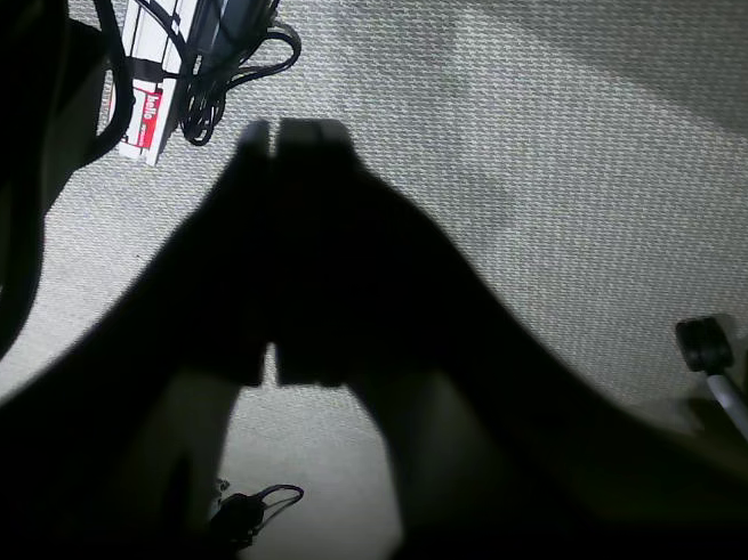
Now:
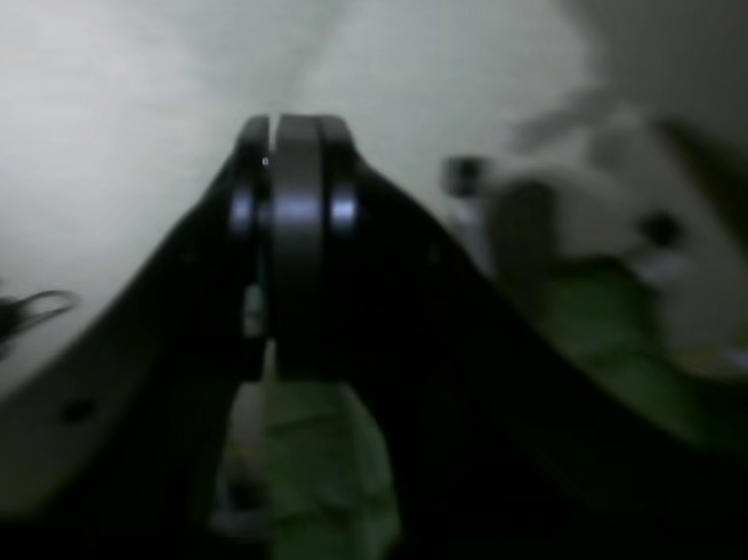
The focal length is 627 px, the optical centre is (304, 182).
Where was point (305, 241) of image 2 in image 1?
moved
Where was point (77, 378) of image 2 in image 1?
on the gripper
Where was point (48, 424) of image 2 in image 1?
on the gripper
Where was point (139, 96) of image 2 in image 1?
out of view
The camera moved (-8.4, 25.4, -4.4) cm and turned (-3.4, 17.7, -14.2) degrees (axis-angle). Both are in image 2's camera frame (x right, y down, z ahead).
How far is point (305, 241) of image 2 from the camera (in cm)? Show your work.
Same point in image 1: it moved, so can't triangulate
Estimated depth ≈ 9.1 cm
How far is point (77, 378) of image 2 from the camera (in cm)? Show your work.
Same point in image 1: it moves with the camera, so can't triangulate
Estimated depth ≈ 6.2 cm
